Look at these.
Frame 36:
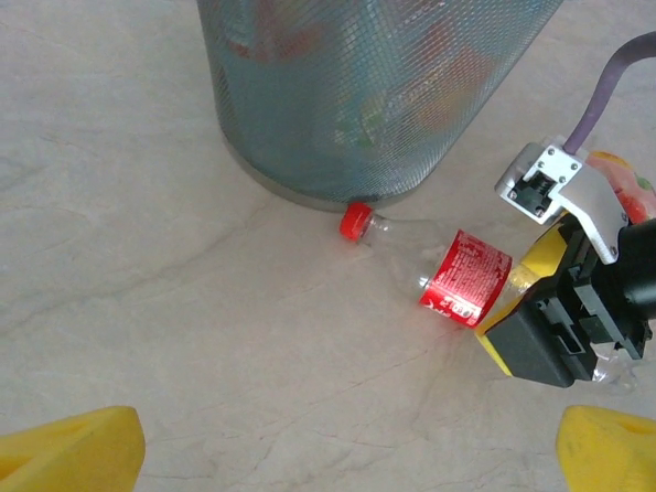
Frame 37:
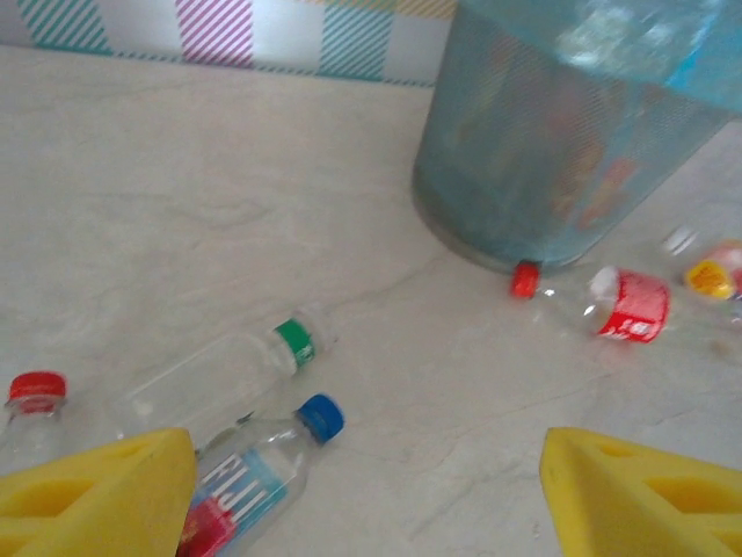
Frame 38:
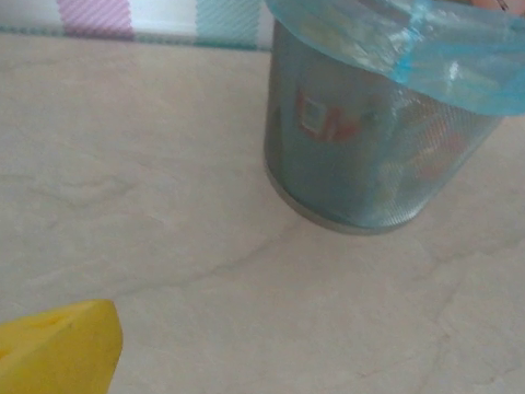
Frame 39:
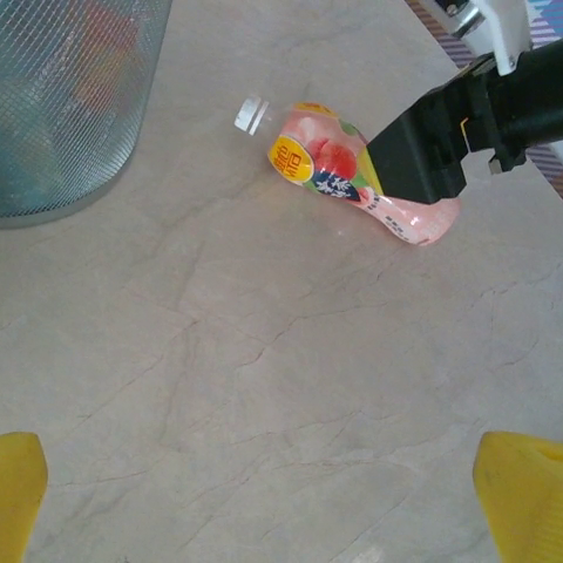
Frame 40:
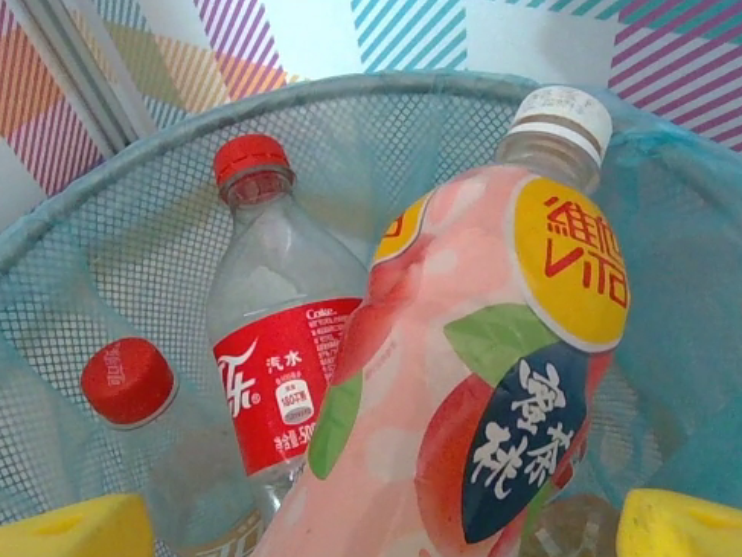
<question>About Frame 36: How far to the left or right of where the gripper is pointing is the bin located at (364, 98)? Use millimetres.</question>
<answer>Right by 10 mm.</answer>
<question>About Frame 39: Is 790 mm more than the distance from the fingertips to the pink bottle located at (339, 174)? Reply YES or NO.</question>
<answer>YES.</answer>
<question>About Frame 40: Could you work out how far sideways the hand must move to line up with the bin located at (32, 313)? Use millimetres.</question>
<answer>Left by 122 mm.</answer>
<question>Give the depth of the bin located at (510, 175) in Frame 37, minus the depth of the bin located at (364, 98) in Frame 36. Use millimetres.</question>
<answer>122 mm.</answer>
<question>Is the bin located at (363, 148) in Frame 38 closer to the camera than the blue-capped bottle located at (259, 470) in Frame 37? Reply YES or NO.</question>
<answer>NO.</answer>
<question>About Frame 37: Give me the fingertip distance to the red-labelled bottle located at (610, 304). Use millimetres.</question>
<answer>378 mm.</answer>
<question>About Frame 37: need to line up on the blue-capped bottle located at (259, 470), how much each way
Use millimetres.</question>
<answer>Left by 62 mm; down by 148 mm.</answer>
